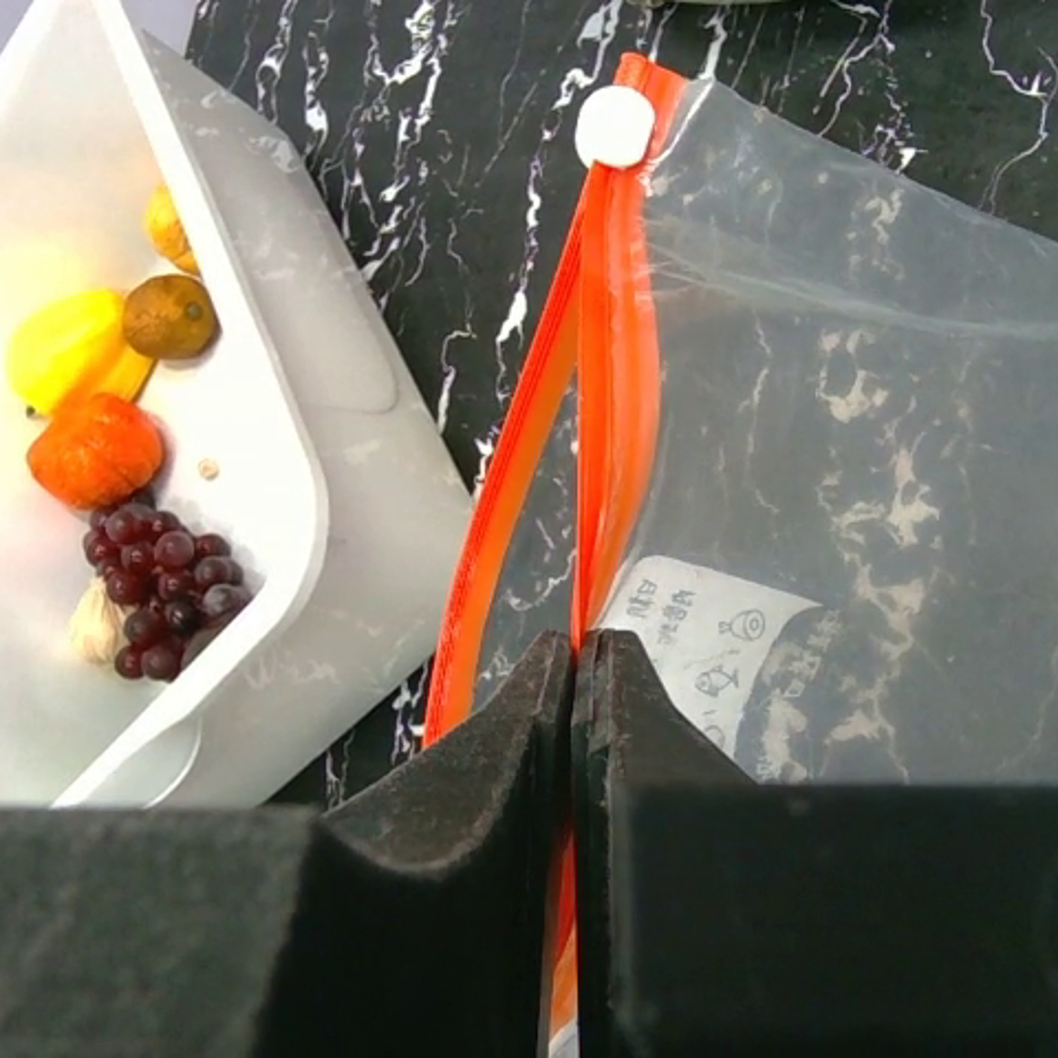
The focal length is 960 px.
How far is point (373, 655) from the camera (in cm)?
42.9
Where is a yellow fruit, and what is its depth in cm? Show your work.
Location: (69, 353)
Endpoints: (8, 362), (125, 343)
Apparent size = sqrt((125 - 8)^2 + (362 - 343)^2) = 119 px
Real size: about 7.8 cm
Distance = focal length * real size / apparent size = 960 * 7.8 / 119 = 62.9 cm
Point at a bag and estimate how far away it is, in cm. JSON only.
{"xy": [1003, 534], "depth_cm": 36.7}
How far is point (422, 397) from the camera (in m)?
0.491
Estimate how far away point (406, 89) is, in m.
0.564
